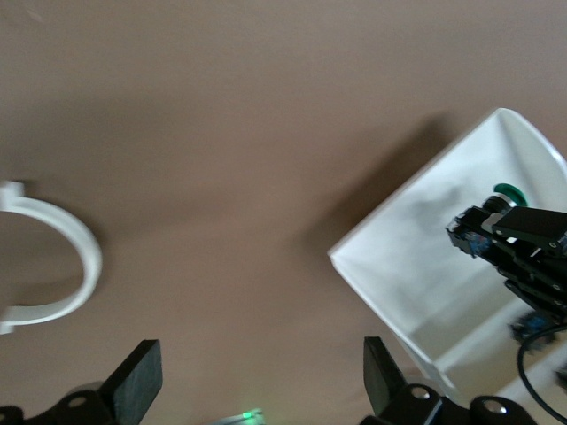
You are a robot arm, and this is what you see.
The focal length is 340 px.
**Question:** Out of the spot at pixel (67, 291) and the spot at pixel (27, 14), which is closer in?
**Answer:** The spot at pixel (27, 14).

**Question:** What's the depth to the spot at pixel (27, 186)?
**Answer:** About 361 mm.

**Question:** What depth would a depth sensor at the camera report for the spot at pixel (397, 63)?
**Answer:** About 397 mm.

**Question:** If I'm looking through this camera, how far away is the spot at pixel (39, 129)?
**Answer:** About 341 mm.

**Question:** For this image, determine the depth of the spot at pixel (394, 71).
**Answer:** About 401 mm.

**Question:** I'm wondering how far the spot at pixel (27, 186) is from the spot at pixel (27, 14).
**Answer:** About 164 mm.

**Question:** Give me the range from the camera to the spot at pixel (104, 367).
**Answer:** About 488 mm.

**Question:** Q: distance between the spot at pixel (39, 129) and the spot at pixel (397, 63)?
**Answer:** About 392 mm.

